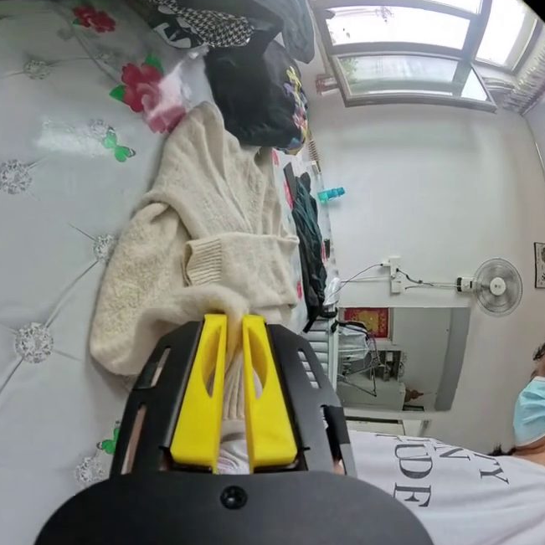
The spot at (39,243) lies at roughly 143 mm from the camera.
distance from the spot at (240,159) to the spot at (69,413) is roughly 559 mm
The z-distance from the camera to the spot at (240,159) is 522 mm.
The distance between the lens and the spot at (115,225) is 228 mm.
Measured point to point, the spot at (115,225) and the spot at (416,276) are 2266 mm apart.
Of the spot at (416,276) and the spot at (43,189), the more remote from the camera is the spot at (416,276).
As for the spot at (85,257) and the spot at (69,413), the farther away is the spot at (85,257).
